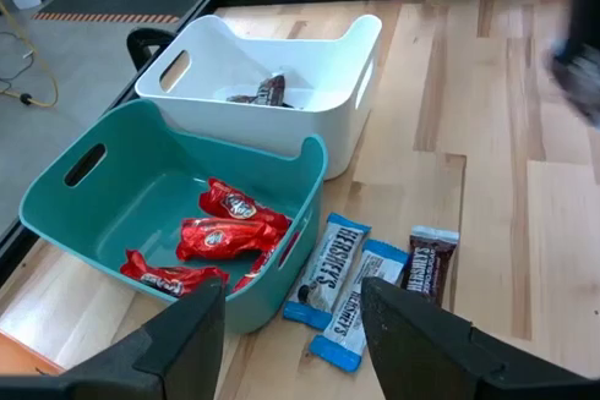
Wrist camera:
Q1. How far does the hand have to reach forward to get level with the white basket at pixel (x=326, y=67)? Measure in cm.
A1. 31.1 cm.

Q2. Is the teal basket at pixel (x=112, y=197) beyond where the jaws end up after a 10 cm advance along their pointing direction?
A2. Yes.

Q3. how much do we shift the wrist sideways to center the fingers on the white basket at pixel (x=326, y=67)
Measure in cm.
A3. Right: 5.4 cm.

